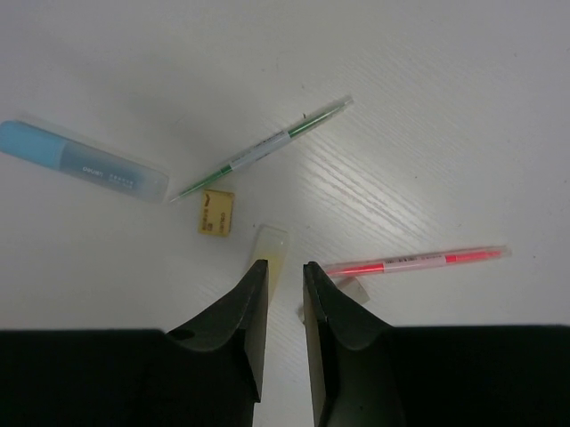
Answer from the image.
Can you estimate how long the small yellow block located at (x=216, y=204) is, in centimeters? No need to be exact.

Around 3 centimeters long.

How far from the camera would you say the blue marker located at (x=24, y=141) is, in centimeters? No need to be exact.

Estimated at 24 centimeters.

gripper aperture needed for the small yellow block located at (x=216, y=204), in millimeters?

The small yellow block located at (x=216, y=204): about 21 millimeters.

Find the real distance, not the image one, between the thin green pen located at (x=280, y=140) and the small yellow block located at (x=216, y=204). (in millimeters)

Somewhere around 66 millimeters.

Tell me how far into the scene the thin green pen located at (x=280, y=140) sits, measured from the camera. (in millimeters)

It's 256 millimeters away.

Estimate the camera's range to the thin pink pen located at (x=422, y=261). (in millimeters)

I'd say 271 millimeters.

